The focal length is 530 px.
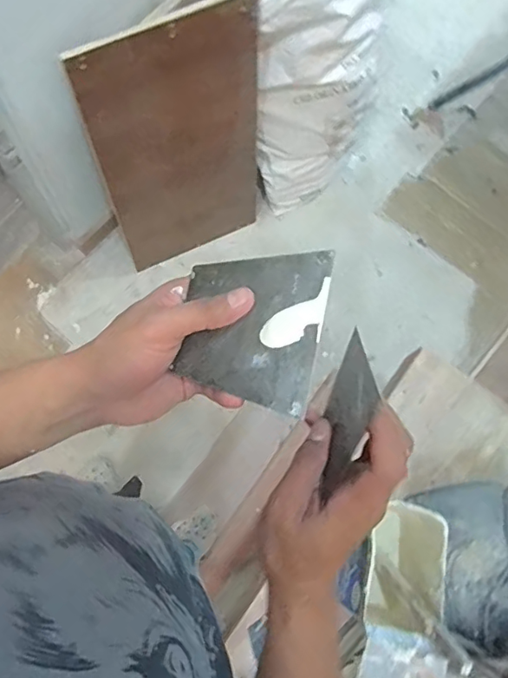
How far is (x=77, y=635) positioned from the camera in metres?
0.295

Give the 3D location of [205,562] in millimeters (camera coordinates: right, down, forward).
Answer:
(-126, 581, 1335)

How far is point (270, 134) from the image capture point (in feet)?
4.622

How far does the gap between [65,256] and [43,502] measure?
1264 mm

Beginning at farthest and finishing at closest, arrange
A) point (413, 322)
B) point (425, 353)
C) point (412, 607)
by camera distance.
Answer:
point (413, 322) → point (425, 353) → point (412, 607)

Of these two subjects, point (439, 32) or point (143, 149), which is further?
point (439, 32)

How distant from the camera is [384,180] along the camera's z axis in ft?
5.609

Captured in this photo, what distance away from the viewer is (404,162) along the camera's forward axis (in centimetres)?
172.9

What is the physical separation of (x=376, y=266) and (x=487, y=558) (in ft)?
3.135

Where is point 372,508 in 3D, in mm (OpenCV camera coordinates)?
(75, 108, 335)

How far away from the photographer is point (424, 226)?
5.469 ft

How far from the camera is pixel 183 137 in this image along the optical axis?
1.212 metres

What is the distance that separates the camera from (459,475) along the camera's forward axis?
94.9 cm

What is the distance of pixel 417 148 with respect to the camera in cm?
174.0

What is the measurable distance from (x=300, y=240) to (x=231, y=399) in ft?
4.486

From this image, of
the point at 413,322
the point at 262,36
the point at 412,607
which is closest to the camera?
the point at 412,607

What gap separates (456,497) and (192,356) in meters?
0.749

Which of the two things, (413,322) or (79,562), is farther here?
(413,322)

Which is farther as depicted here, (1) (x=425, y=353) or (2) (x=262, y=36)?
(2) (x=262, y=36)

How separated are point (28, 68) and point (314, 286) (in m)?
0.947

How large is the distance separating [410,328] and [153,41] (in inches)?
40.05

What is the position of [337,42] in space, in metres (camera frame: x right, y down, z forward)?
(0.181, -0.647, 1.198)

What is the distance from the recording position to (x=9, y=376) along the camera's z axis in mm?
353
